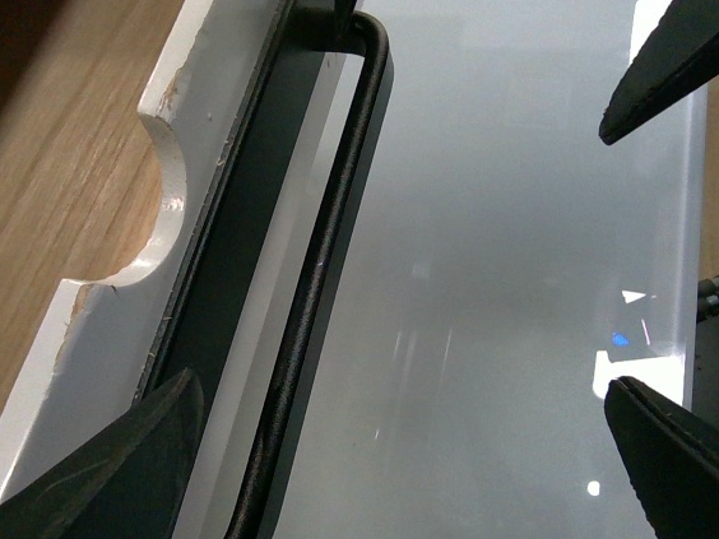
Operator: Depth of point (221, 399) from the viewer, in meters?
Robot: 0.130 meters
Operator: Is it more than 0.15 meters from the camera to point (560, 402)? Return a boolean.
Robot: True
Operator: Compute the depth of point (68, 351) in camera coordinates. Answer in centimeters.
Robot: 9.7 centimeters
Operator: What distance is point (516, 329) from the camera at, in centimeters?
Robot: 28.4 centimeters
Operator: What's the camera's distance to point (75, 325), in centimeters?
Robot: 9.9 centimeters
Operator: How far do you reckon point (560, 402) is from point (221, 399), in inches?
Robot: 7.8 inches
